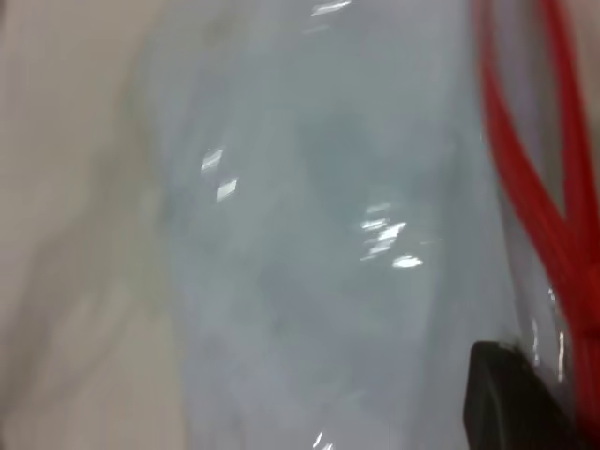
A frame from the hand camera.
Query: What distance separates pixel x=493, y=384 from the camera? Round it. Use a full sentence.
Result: The range from the camera to pixel x=493, y=384 is 11 centimeters.
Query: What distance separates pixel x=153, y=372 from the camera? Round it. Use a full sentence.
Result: The range from the camera to pixel x=153, y=372 is 29 centimeters.
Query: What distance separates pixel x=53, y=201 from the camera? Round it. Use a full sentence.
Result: The range from the camera to pixel x=53, y=201 is 40 centimeters.
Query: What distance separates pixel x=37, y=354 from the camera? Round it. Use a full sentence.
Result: The range from the camera to pixel x=37, y=354 is 39 centimeters.
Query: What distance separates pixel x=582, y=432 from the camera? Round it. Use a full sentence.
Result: The range from the camera to pixel x=582, y=432 is 11 centimeters.
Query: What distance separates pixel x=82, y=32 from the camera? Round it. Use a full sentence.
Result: The range from the camera to pixel x=82, y=32 is 40 centimeters.
